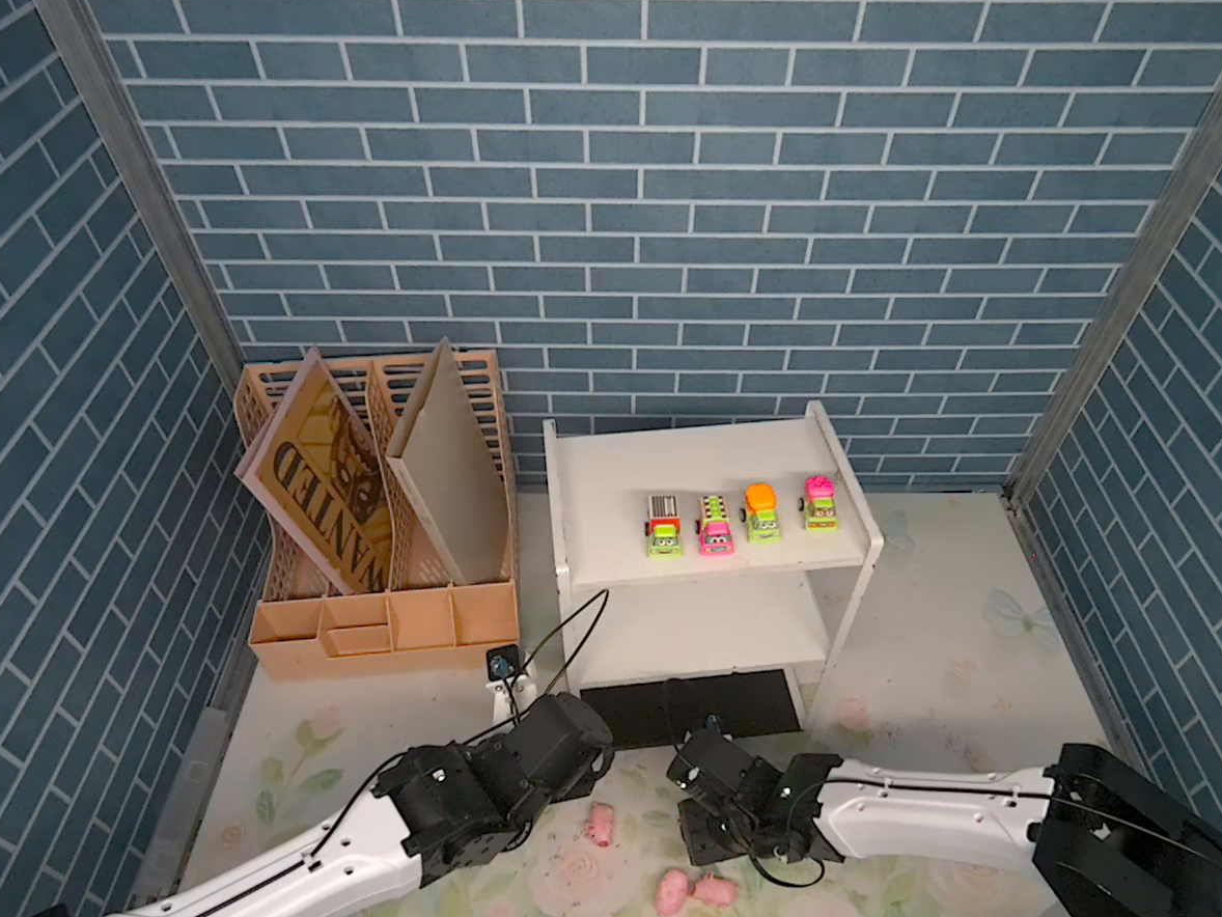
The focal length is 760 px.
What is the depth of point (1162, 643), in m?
0.954
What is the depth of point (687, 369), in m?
1.097
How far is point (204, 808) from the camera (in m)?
0.918
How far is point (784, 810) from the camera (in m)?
0.626
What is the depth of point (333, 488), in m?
0.976
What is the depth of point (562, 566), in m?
0.662
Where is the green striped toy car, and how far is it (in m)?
(717, 538), 0.684 m
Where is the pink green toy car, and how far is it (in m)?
(817, 501), 0.704 m
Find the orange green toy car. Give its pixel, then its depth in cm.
(758, 513), 69.7 cm
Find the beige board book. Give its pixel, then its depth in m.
(441, 451), 0.978 m
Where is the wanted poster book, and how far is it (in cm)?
(316, 461), 94.5 cm
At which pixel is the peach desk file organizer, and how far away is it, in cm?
(385, 507), 104.4 cm
